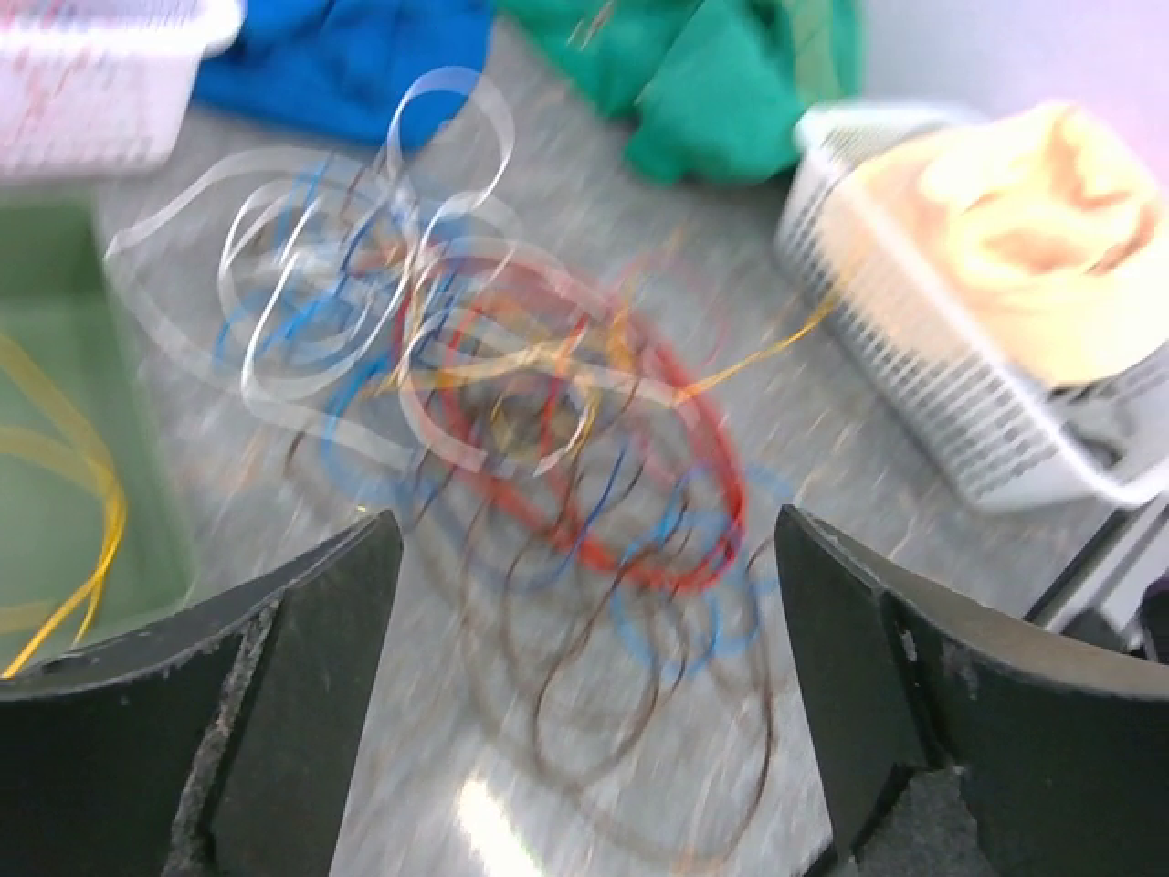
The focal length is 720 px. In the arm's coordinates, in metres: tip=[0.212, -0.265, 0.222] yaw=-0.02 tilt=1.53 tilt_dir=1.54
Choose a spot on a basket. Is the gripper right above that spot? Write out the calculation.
Basket: at (1016, 446)
Where the gripper would land: (415, 758)
Gap right in the image: about 0.341 m
Gap up in the image: about 0.200 m
Image right, in the arm's axes = (cos(yaw), sin(yaw)) = (cos(-0.02), sin(-0.02)) = (1.000, -0.020)
Image up, in the arm's axes = (-sin(yaw), cos(yaw)) = (0.020, 1.000)
Move = gap right * image right + gap up * image up = 0.341 * (1.000, -0.020) + 0.200 * (0.020, 1.000) = (0.345, 0.193) m
New position = tip + move = (0.212, -0.265) + (0.345, 0.193) = (0.557, -0.072) m
Length of the move = sqrt(0.345^2 + 0.193^2) = 0.395 m
Lined up (within 0.02 m)? 0.395 >= 0.02, so no
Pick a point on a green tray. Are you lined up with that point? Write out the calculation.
Green tray: at (59, 315)
Where the gripper would land: (415, 758)
Gap right in the image: about -0.202 m
Gap up in the image: about 0.179 m
Image right, in the arm's axes = (cos(yaw), sin(yaw)) = (cos(-0.02), sin(-0.02)) = (1.000, -0.020)
Image up, in the arm's axes = (-sin(yaw), cos(yaw)) = (0.020, 1.000)
Move = gap right * image right + gap up * image up = -0.202 * (1.000, -0.020) + 0.179 * (0.020, 1.000) = (-0.198, 0.183) m
New position = tip + move = (0.212, -0.265) + (-0.198, 0.183) = (0.014, -0.082) m
Length of the move = sqrt((-0.198)^2 + 0.183^2) = 0.270 m
Lined up (within 0.02 m)? 0.270 >= 0.02, so no
